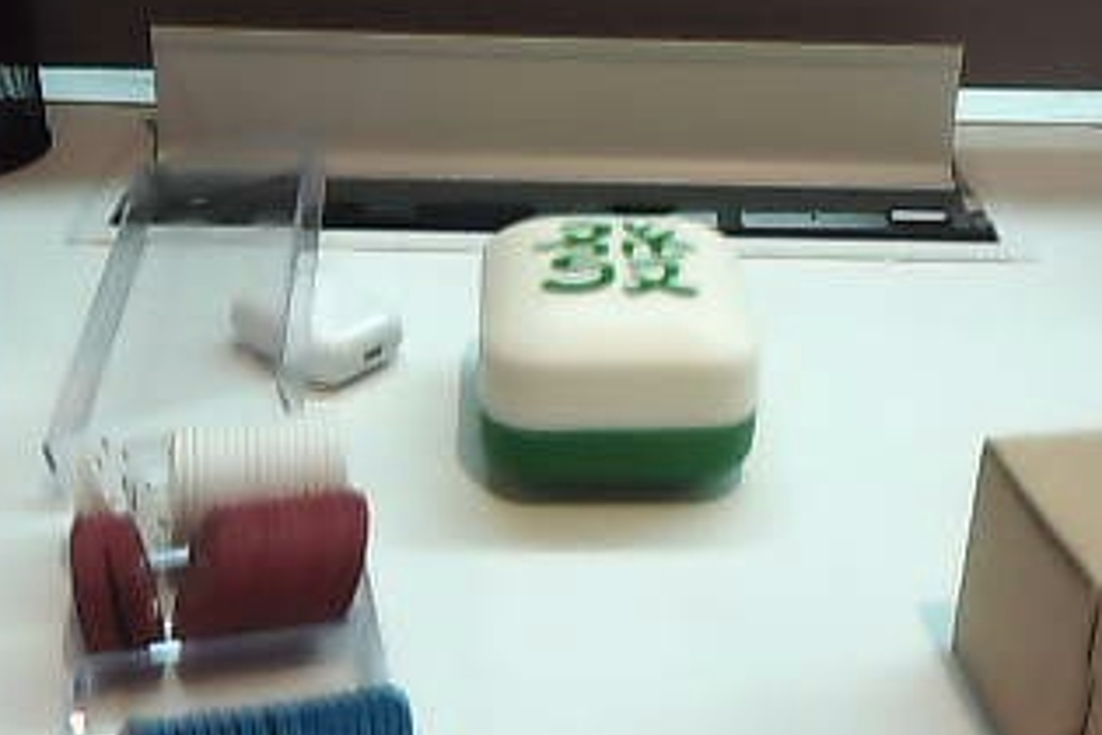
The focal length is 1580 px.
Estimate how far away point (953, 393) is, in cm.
55.7
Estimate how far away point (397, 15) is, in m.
0.746
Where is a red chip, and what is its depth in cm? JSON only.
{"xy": [113, 586], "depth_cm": 40.2}
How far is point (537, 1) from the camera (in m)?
0.745
